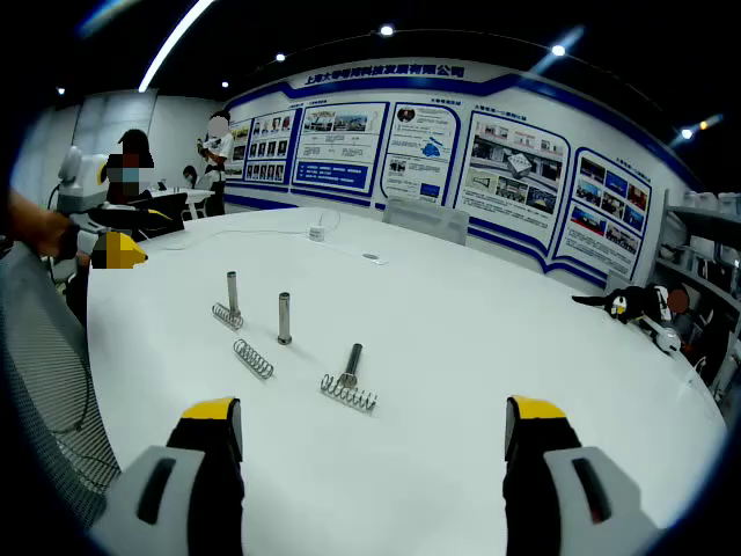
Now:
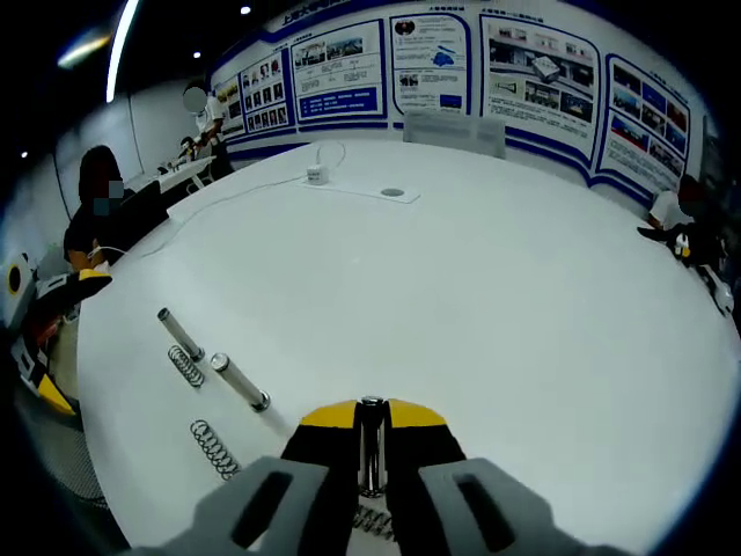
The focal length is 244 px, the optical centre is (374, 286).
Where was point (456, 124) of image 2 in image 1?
[430, 212]
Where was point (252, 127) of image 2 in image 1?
[250, 176]
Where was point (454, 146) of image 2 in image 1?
[424, 231]
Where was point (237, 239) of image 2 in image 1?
[258, 260]
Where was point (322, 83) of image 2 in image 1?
[322, 152]
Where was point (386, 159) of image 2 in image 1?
[367, 233]
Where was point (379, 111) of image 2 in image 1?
[365, 190]
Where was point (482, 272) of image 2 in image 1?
[425, 305]
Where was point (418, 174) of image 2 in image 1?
[391, 248]
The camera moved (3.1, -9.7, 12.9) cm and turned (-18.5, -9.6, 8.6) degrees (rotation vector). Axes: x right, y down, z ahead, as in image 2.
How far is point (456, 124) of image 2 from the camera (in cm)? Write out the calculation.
Same point in image 1: (430, 212)
Lens distortion: too large to triangulate
Estimated depth ≈ 79.3 cm
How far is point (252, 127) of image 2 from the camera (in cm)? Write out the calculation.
Same point in image 1: (250, 176)
Lens distortion: too large to triangulate
Estimated depth ≈ 268.9 cm
